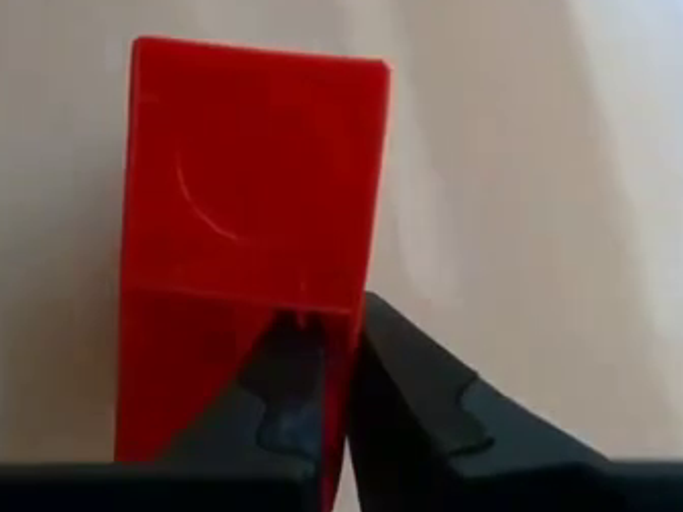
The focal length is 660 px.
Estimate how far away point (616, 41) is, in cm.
15.8
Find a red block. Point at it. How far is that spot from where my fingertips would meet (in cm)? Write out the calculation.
Where the fingertips would meet: pixel (318, 323), depth ~ 10.9 cm
Red block: pixel (257, 124), depth ~ 8.3 cm
Forward = object depth - fingertip depth = 8.3 - 10.9 = -2.6 cm
Right of the fingertips ~ -1.0 cm
Down from the fingertips ~ -2.9 cm
Distance = sqrt(forward**2 + right**2 + down**2) = sqrt((-2.6)**2 + (-1.0)**2 + (-2.9)**2) = 4.0 cm
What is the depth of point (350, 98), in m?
0.083
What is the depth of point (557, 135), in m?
0.151
